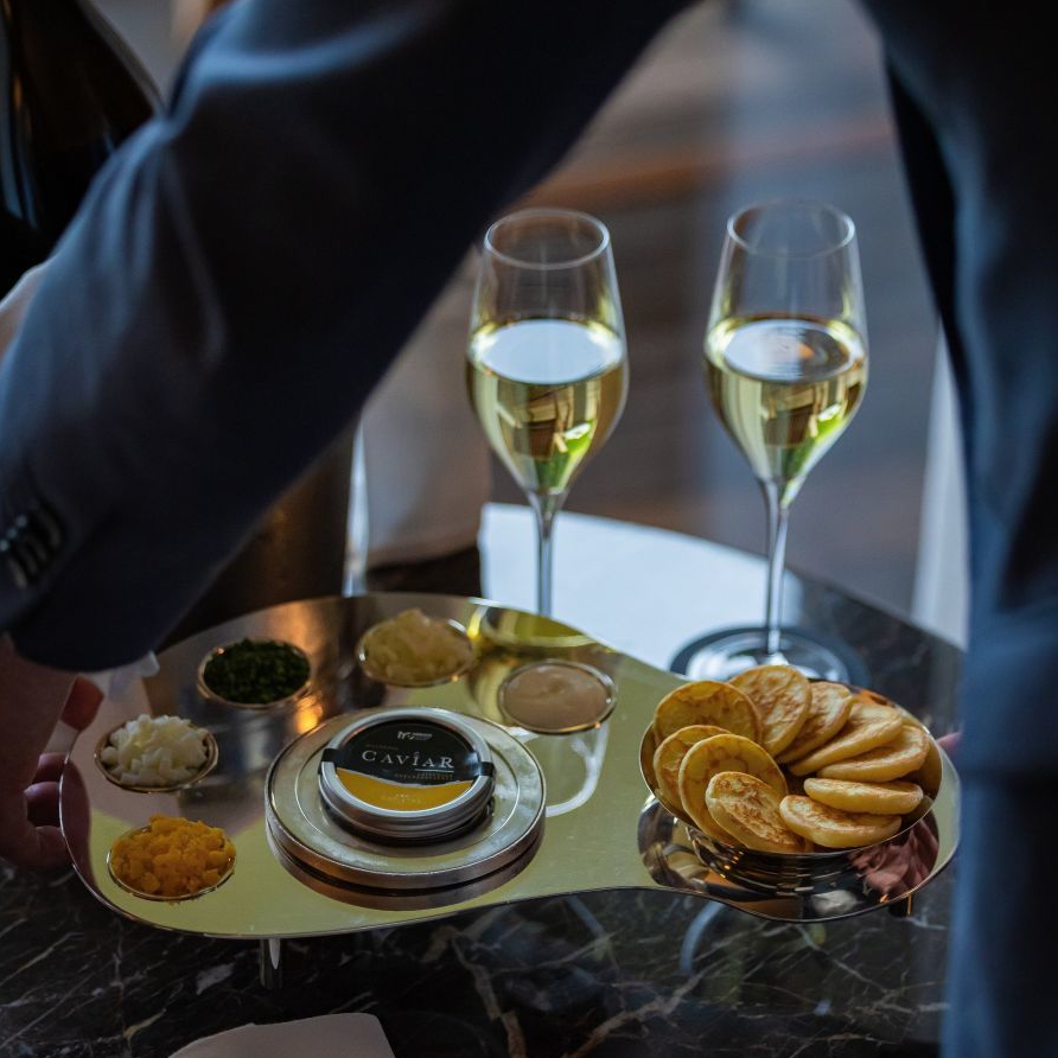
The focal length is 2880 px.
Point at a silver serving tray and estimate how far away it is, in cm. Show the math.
Position in the image: (571, 769)
Opposite edges: (77, 753), (957, 829)
Size in the image = √((957 - 77)² + (829 - 753)²) = 883 px
Actual size ≈ 35.9 cm
Depth = focal length · actual size / size in the image = 2880 · 35.9 / 883 = 117.1 cm
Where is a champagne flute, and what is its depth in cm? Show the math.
Position in the image: (783, 390)
Opposite edges: (764, 661), (795, 201)
Size in the image = √((795 - 764)² + (661 - 201)²) = 461 px
Actual size ≈ 20.6 cm
Depth = focal length · actual size / size in the image = 2880 · 20.6 / 461 = 128.7 cm
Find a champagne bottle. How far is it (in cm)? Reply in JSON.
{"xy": [26, 6], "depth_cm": 132.5}
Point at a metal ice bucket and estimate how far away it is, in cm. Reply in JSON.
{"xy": [290, 522], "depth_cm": 129.6}
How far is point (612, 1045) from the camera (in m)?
1.137
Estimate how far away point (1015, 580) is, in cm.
91.4
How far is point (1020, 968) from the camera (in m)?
0.920
